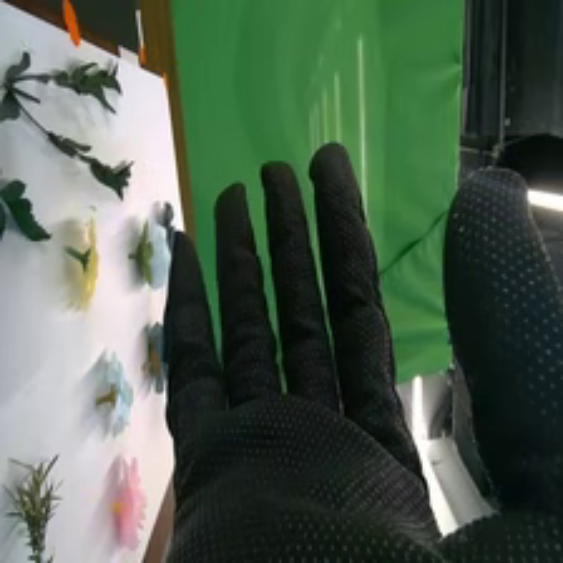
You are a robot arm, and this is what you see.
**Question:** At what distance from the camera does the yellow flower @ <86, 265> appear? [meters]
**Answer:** around 0.245 m

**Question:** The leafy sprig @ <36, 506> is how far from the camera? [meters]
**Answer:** around 0.192 m

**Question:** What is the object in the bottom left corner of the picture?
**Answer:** It is a small green sprig with thin, needle-like leaves.

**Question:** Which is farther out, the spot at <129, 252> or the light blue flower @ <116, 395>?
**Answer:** the spot at <129, 252>

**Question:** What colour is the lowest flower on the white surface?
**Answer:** Pink

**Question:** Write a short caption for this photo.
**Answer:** A black dotted glove is held up in front of a green backdrop, beside a white surface with artificial-looking flowers and sprigs.

